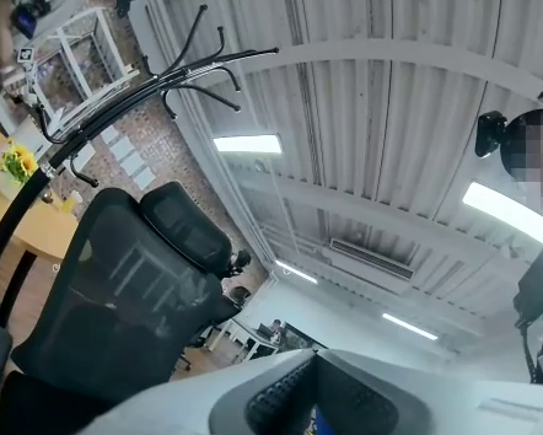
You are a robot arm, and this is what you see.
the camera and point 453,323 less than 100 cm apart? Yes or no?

no

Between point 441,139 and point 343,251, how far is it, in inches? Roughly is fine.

73 in

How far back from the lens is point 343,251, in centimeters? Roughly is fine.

251 cm

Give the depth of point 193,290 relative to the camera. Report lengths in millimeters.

559 mm

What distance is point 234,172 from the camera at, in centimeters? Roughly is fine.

325 cm

